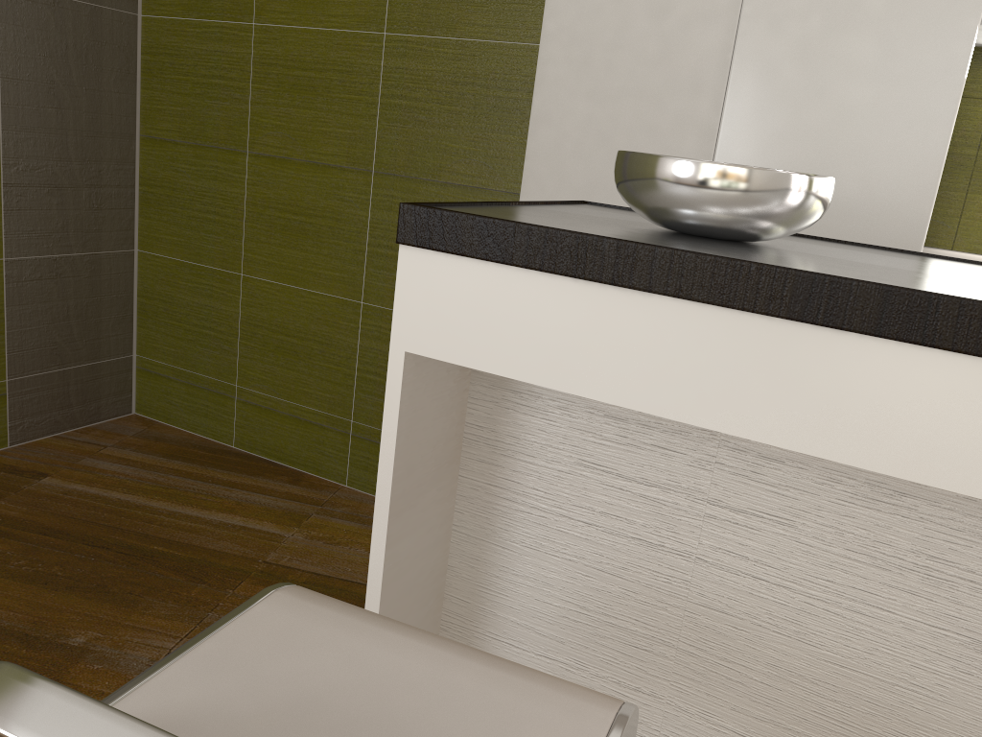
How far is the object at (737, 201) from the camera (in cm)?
125.0
